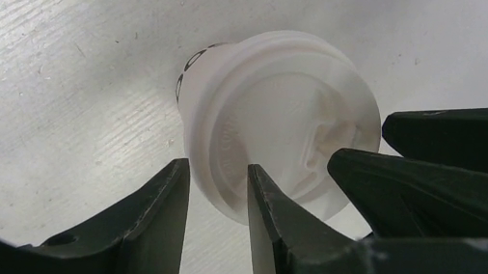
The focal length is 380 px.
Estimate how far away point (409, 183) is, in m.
0.113
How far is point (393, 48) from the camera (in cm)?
30.8
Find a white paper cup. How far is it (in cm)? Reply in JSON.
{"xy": [277, 99], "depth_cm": 15.2}
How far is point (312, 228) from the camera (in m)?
0.083
